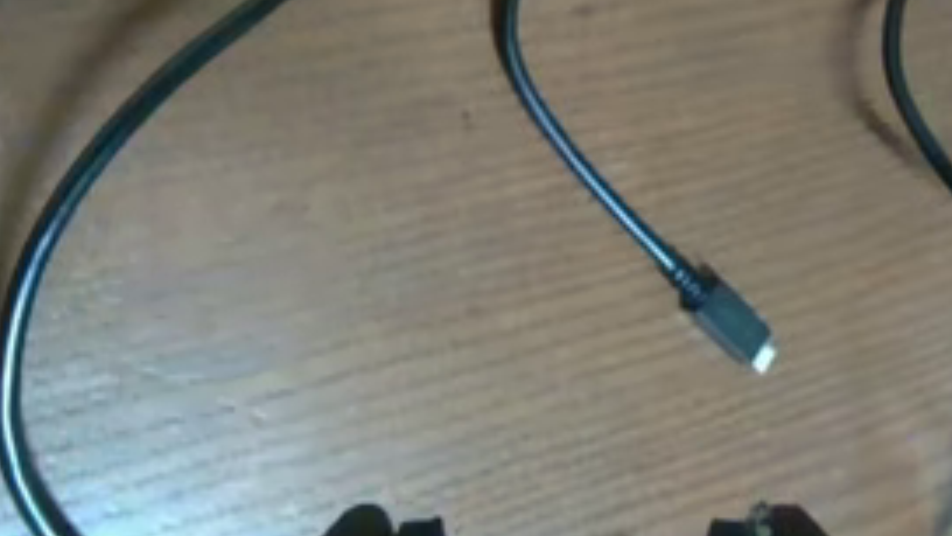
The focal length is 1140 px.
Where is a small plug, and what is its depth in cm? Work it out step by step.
Location: (722, 310)
Opposite edges: (689, 280), (771, 362)
Span in the image = sqrt((771 - 689)**2 + (362 - 280)**2) = 116 px
Actual span ~ 2.9 cm
Distance = focal length * actual span / span in the image = 1140 * 2.9 / 116 = 28.5 cm
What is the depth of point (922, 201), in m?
0.304
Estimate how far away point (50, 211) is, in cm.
18.9
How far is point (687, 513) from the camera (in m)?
0.266
